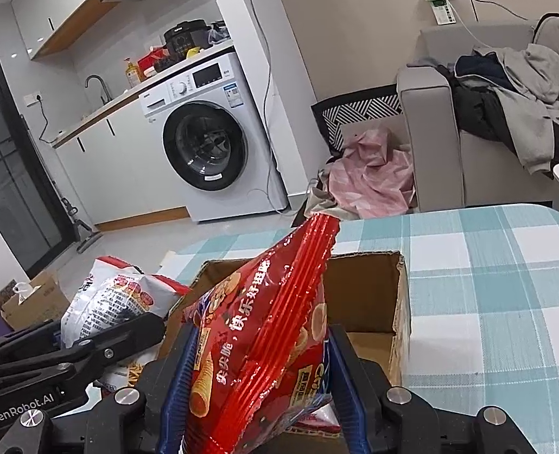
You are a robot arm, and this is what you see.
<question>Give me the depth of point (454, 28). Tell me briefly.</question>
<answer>Roughly 157 cm.</answer>
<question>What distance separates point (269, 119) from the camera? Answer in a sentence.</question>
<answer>Its depth is about 170 cm.</answer>
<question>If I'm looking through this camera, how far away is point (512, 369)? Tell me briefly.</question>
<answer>25 cm, roughly.</answer>
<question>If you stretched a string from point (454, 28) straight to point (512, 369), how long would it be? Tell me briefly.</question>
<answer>Around 208 cm.</answer>
